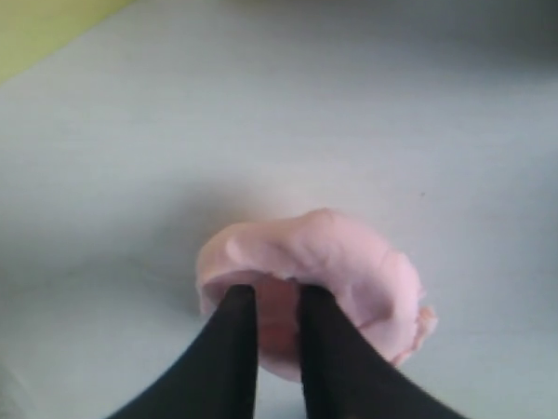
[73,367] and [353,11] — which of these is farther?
[73,367]

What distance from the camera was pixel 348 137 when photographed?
0.416 feet

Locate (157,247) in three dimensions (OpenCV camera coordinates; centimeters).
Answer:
(-3.8, 1.2, 14.5)

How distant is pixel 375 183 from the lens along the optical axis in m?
0.131

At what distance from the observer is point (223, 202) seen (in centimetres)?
13.7

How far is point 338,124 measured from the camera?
126mm

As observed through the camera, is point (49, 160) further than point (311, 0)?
Yes

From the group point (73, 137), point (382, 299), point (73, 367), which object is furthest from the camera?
point (73, 367)

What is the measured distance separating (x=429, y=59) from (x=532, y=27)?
2.5 cm

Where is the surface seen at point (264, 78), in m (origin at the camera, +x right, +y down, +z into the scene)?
(-0.004, -0.035, 0.123)

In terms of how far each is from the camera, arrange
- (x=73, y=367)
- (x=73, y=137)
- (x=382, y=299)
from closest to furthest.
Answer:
(x=382, y=299) → (x=73, y=137) → (x=73, y=367)

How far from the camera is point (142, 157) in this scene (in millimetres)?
134

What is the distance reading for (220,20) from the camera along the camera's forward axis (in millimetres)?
119

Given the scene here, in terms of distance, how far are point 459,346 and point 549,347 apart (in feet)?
0.086

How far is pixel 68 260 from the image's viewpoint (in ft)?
0.490

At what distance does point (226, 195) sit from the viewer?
136 millimetres

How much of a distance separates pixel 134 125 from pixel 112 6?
0.104 ft

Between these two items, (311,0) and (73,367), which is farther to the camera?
(73,367)

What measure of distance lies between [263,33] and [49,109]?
2.58 inches

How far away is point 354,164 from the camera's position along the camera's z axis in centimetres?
12.9

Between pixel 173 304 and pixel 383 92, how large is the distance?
93mm

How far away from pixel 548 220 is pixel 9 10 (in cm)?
13.9

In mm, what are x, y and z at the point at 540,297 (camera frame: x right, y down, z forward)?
(77, 26, 139)
